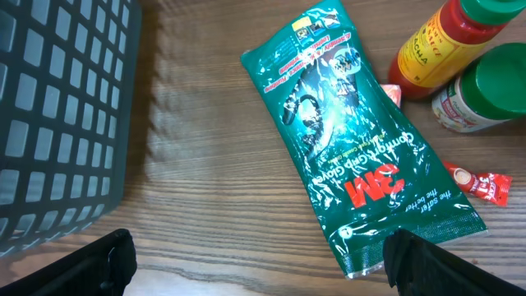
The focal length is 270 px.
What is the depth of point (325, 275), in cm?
30.7
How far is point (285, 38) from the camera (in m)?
0.323
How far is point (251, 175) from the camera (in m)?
0.336
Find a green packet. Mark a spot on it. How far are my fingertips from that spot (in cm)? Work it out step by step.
Where the fingertips would meet: at (261, 243), depth ≈ 9.5 cm
Green packet: at (382, 189), depth ≈ 27.1 cm
Ahead = object depth - fingertip depth = 27.1 - 9.5 = 17.6 cm
Right of the fingertips ≈ 12.2 cm
Down from the fingertips ≈ 0.8 cm
Straight-line distance = √(ahead² + right² + down²) = √(17.6² + 12.2² + 0.8²) = 21.4 cm
